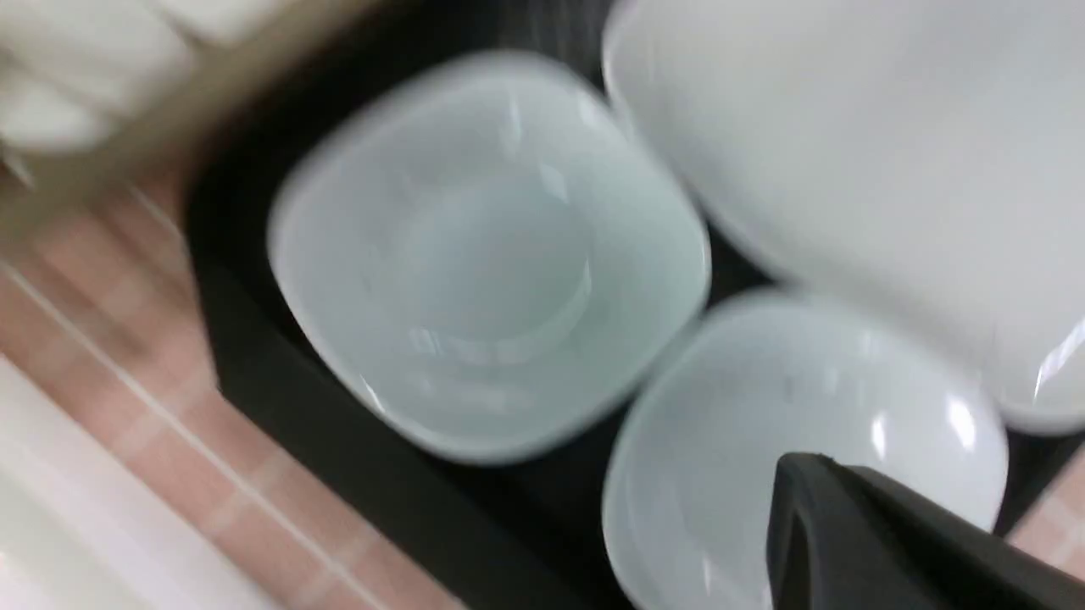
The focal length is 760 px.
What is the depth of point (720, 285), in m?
0.277
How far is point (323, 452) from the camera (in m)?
0.229
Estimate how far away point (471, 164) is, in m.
0.266
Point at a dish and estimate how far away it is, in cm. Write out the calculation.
Pixel: (792, 378)
Opposite edges: (603, 505), (969, 376)
Span in pixels = sqrt((969 - 603)^2 + (505 - 376)^2) = 388 px
Real span: about 14.1 cm
Depth = focal length * real span / span in pixels = 760 * 14.1 / 388 = 27.6 cm
